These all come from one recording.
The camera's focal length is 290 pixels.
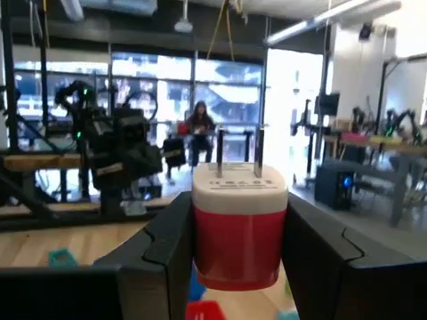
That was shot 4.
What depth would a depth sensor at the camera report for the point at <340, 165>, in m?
3.3
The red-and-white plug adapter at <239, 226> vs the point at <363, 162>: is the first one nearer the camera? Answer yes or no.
yes
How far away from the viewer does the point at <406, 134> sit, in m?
3.2
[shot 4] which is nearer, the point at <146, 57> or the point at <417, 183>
point at <417, 183>
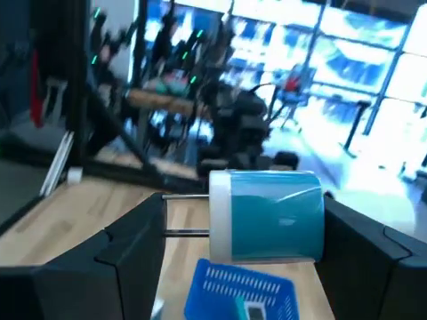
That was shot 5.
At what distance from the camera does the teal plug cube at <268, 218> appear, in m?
0.1
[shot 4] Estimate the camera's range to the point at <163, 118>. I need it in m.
4.3
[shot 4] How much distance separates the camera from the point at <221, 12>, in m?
4.3
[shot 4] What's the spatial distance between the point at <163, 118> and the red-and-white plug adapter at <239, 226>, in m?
4.3
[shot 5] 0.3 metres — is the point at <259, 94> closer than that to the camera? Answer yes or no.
no
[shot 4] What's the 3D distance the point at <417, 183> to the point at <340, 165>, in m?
0.8
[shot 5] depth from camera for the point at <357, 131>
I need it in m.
4.1
